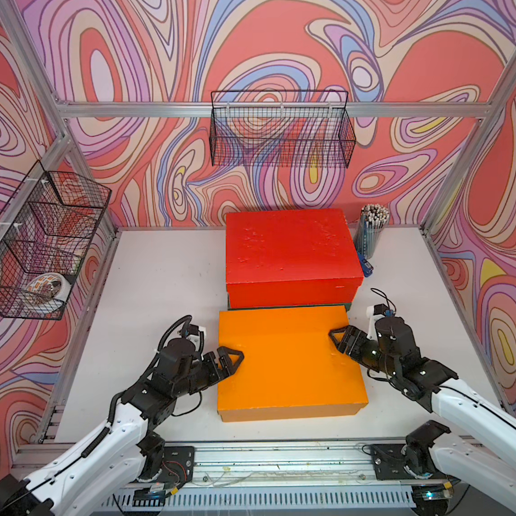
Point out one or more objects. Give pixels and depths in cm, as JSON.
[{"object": "patterned bowl in basket", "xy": [46, 292], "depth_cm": 70.9}, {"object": "clear cup of pencils", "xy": [374, 219], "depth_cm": 100.1}]
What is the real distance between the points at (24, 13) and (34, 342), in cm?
77.3
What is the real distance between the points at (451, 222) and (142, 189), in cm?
106.5
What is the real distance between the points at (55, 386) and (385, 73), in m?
1.23
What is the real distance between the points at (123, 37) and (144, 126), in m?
0.22
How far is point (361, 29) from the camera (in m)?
0.80
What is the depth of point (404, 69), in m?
0.85
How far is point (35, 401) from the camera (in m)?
0.83
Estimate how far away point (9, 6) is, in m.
0.72
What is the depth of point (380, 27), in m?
0.80
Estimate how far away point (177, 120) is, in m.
0.96
